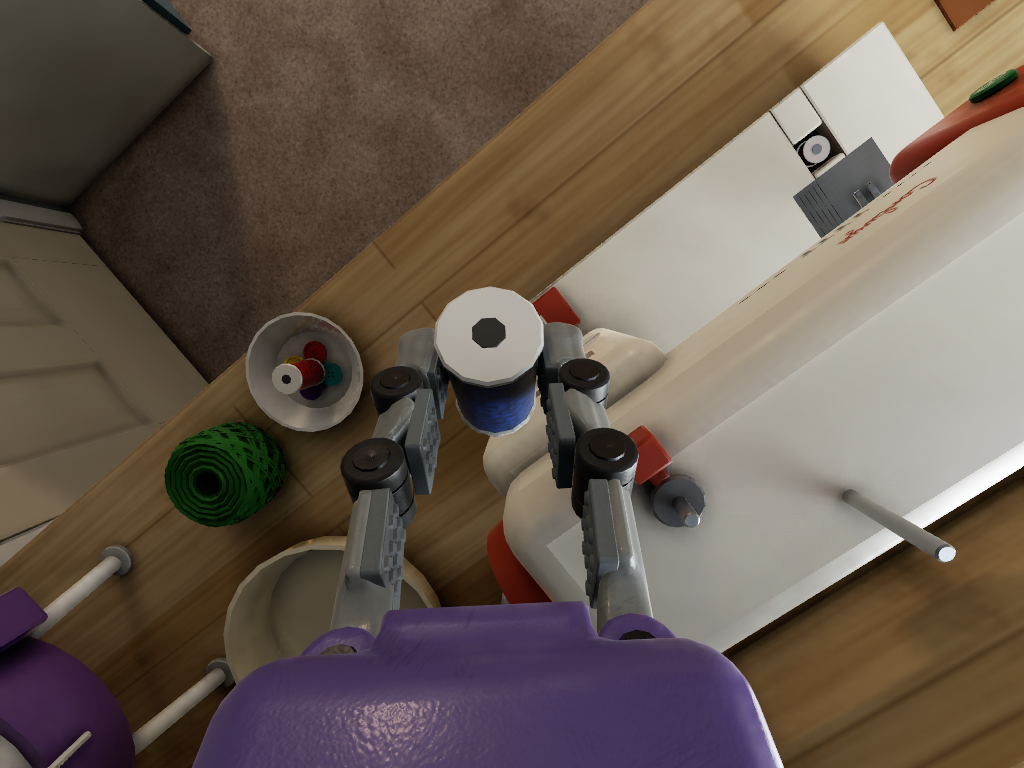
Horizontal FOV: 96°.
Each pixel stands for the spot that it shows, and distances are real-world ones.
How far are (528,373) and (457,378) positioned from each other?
0.062 feet

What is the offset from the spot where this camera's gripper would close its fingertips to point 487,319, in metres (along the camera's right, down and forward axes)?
(-0.001, -0.015, -0.009)

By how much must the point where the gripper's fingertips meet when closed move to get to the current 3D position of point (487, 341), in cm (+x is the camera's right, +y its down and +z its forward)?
(-0.1, -0.9, -1.2)

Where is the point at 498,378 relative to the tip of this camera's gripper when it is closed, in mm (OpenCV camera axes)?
(2, 0, -15)

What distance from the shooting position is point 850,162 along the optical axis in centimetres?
36.1

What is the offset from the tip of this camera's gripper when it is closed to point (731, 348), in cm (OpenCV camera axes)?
(9.6, -1.3, 6.0)

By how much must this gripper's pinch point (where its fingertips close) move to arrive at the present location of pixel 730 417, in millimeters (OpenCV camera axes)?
(92, 15, 53)

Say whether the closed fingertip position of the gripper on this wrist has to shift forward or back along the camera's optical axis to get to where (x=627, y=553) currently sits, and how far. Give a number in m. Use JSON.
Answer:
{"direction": "back", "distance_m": 0.053}

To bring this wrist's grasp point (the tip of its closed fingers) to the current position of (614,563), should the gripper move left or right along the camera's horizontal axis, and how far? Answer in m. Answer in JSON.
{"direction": "right", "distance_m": 0.023}

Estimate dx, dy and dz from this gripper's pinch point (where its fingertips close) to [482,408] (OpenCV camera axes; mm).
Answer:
(-3, 9, 6)

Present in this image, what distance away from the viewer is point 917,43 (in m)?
0.407

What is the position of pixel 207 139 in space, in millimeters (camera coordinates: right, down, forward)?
(-775, -622, 1179)

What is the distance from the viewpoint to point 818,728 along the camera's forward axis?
395 millimetres

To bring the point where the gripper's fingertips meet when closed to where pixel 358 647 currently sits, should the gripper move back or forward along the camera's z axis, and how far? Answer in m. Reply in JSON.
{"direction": "back", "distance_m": 0.064}

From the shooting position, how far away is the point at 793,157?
1.191 ft

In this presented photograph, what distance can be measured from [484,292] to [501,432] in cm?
5.4

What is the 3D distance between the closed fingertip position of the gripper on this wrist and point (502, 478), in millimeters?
122

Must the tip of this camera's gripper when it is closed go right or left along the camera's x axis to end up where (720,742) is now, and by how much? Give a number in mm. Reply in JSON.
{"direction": "right", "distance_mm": 26}

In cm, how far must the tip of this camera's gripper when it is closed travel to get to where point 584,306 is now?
27.5
